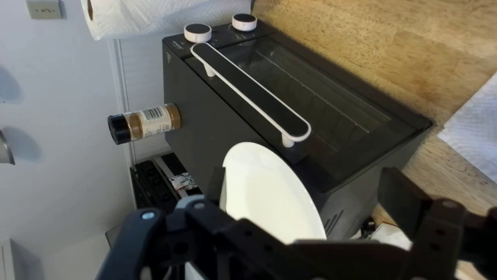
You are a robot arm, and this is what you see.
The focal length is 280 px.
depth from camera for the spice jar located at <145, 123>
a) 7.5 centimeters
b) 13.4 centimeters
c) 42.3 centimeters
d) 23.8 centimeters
c) 42.3 centimeters
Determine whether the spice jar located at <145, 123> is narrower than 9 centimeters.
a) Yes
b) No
a) Yes
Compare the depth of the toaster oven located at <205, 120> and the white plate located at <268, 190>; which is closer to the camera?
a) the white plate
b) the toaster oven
a) the white plate
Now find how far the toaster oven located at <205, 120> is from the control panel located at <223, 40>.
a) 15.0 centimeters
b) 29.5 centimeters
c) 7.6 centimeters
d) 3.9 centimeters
a) 15.0 centimeters
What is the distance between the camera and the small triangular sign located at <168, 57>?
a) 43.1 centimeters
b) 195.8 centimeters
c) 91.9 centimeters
a) 43.1 centimeters
